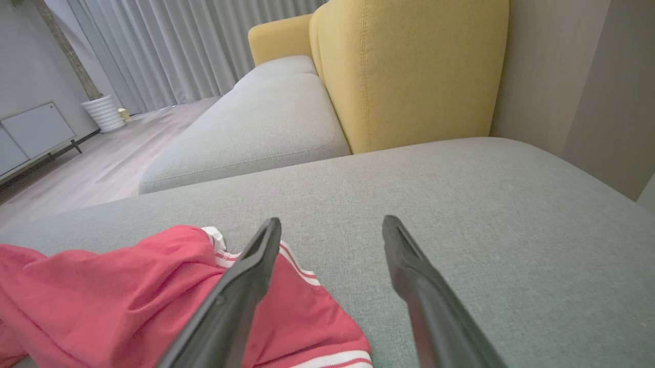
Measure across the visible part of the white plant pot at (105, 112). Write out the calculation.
Actual size ≈ 27.8 cm
Edges: (93, 119), (116, 108)
Apparent size = √((116 - 93)² + (119 - 108)²) = 25 px
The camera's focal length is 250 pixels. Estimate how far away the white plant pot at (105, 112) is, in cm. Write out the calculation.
Depth = focal length × actual size / apparent size = 250 × 27.8 / 25 = 278.0 cm
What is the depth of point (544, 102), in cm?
44.4
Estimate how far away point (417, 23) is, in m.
0.43
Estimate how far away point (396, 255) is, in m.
0.09
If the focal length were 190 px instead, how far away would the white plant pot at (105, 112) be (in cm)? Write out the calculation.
Depth = focal length × actual size / apparent size = 190 × 27.8 / 25 = 211.3 cm
